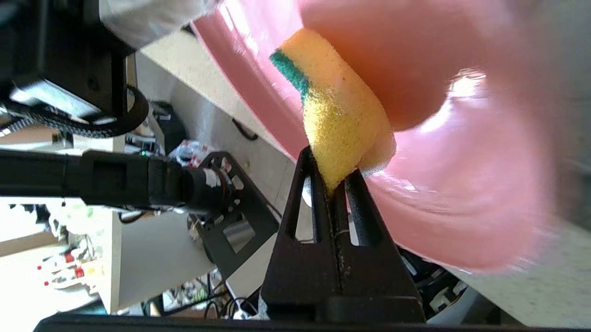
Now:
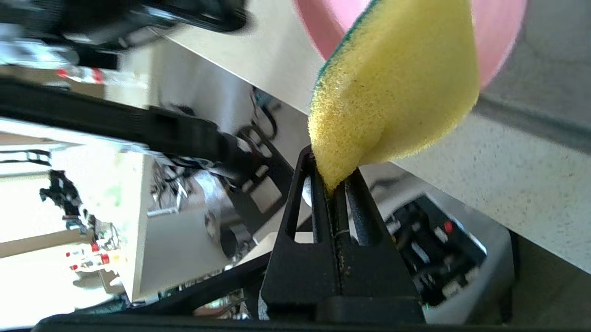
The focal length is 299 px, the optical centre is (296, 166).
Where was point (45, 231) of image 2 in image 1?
[18, 236]
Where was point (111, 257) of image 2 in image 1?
[86, 270]
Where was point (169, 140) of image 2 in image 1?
[113, 190]
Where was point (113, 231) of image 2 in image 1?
[88, 241]
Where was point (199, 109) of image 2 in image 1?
[178, 104]
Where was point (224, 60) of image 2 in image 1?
[190, 77]
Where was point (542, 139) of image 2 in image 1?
[558, 221]
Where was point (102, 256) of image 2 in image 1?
[76, 269]
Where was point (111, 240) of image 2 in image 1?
[86, 250]
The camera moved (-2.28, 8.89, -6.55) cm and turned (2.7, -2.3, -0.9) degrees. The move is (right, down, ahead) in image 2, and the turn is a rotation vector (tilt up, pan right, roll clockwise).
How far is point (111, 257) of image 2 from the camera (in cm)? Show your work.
Match in image 1: (86, 270)
Lens distortion: small
With the camera's turn undone = (86, 270) rotated by (-2.7, 2.3, 0.9) degrees = (98, 280)
Shift in y = 280 - 257 = 23 px
Pixels from centre = 280 - 166 = 114 px
Depth = (focal length * move down - pixels from centre * move ahead) / shift = (299 * 8.89 - 114 * (-6.55)) / 23 = (2658.11 - (-746.7)) / 23 = 3404.81 / 23 = 148.0 cm
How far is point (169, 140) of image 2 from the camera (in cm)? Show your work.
Match in image 1: (113, 190)
Lens distortion: small
With the camera's turn undone = (113, 190) rotated by (-2.7, 2.3, 0.9) degrees = (128, 201)
Shift in y = 201 - 140 = 61 px
Pixels from centre = 201 - 166 = 35 px
Depth = (focal length * move down - pixels from centre * move ahead) / shift = (299 * 8.89 - 35 * (-6.55)) / 61 = (2658.11 - (-229.25)) / 61 = 2887.36 / 61 = 47.3 cm
